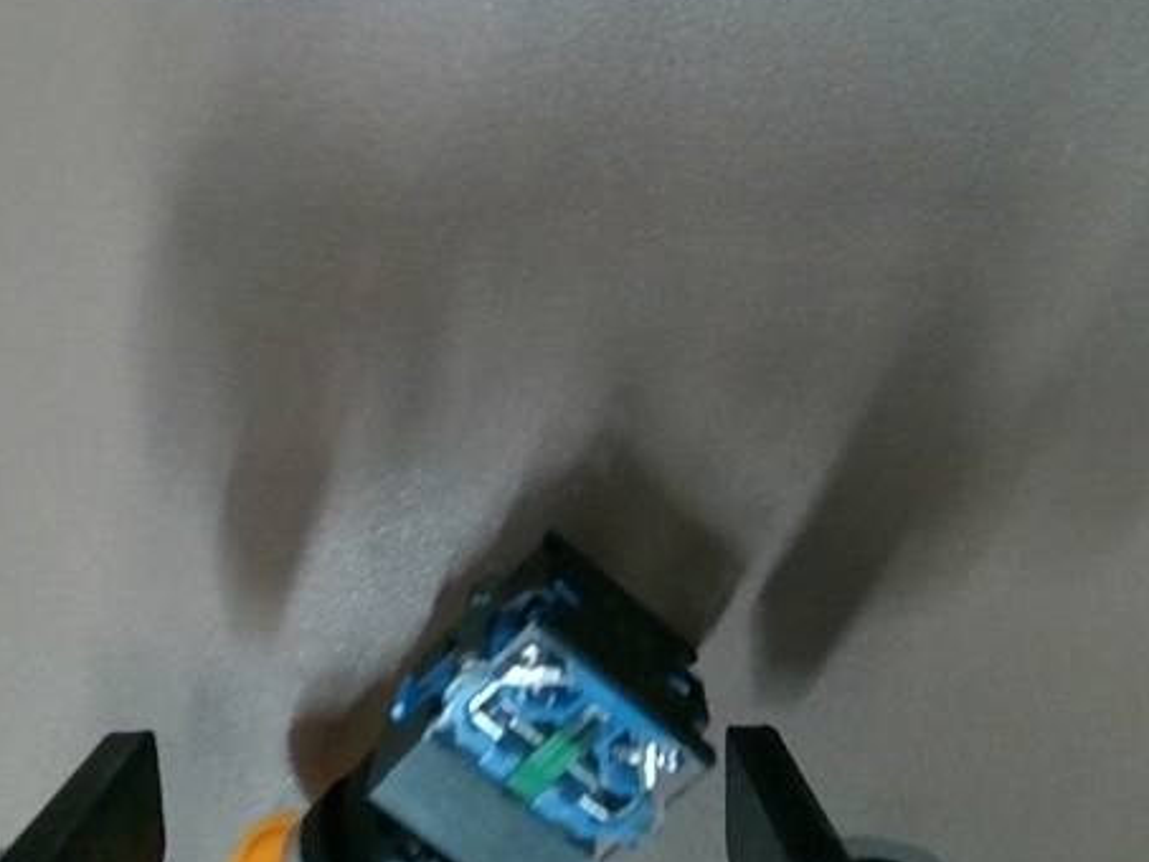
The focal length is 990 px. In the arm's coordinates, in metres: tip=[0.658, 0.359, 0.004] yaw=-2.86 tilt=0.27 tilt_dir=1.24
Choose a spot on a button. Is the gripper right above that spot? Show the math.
Button: pixel (490, 782)
Where the gripper would land: (443, 749)
Error right in the picture ≈ 0.012 m
Error up in the picture ≈ 0.014 m (as if seen from straight overhead; perspective puts the point's pixel below the landing spot)
Picture right, in the arm's axes = (cos(yaw), sin(yaw)) = (cos(-2.86), sin(-2.86)) = (-0.961, -0.278)
Picture up, in the arm's axes = (-sin(yaw), cos(yaw)) = (0.278, -0.961)
Move = error right × picture right + error up × picture up = 0.012 × (-0.961, -0.278) + 0.014 × (0.278, -0.961) = (-0.008, -0.017) m
Target = tip + move = (0.658, 0.359) + (-0.008, -0.017) = (0.650, 0.342) m
Distance to move = √((-0.008)² + (-0.017)²) = 0.019 m
Lined up (within 0.02 m)? 0.019 < 0.02, so yes
